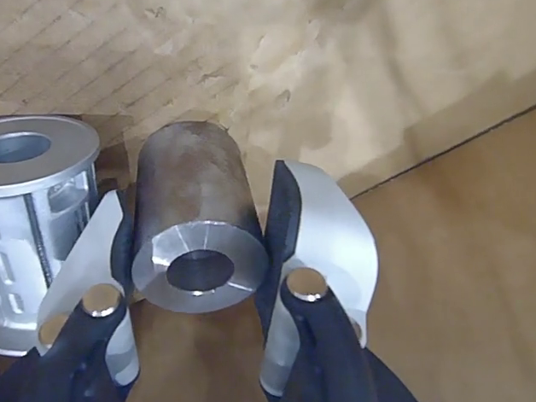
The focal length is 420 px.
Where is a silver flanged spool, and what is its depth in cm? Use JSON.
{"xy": [13, 205], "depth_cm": 10.3}
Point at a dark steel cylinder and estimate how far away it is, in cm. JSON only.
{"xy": [193, 212], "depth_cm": 10.5}
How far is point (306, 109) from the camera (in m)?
0.14
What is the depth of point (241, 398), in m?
0.14
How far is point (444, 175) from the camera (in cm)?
15.5
